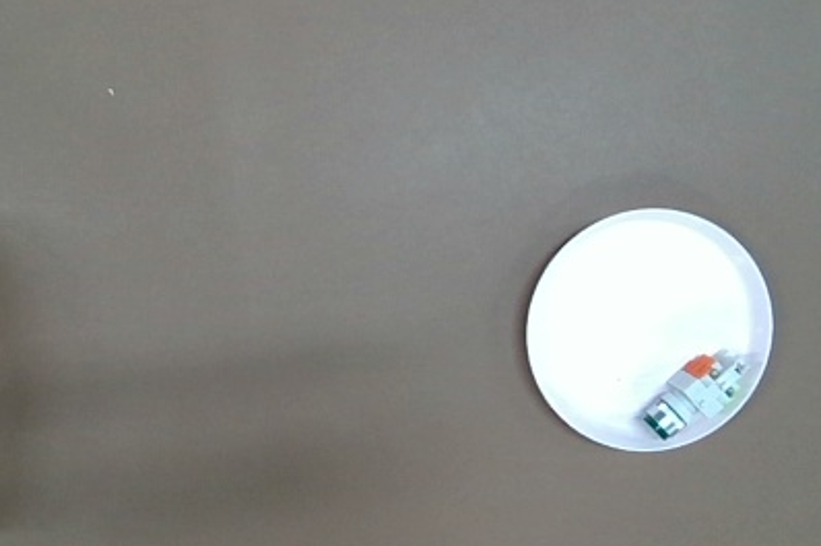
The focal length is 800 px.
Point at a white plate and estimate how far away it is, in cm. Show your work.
Pixel: (654, 287)
Opposite edges: (527, 329), (772, 329)
Size in pixels = 772 - 527 = 245 px
Actual size: about 18.5 cm
Distance from the camera = focal length * actual size / size in pixels = 800 * 18.5 / 245 = 60.4 cm
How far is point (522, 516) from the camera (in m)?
0.637
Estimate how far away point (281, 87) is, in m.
0.600
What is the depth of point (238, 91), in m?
0.601
